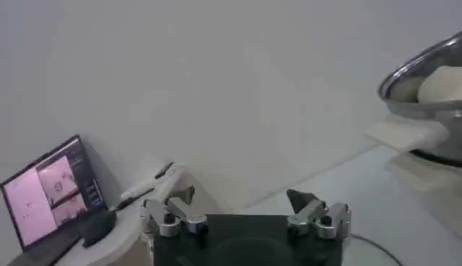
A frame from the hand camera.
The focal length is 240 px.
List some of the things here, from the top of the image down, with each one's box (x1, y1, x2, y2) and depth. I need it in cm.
- silver metal pot: [378, 32, 462, 166], 36.5 cm
- open laptop: [1, 135, 107, 266], 79.2 cm

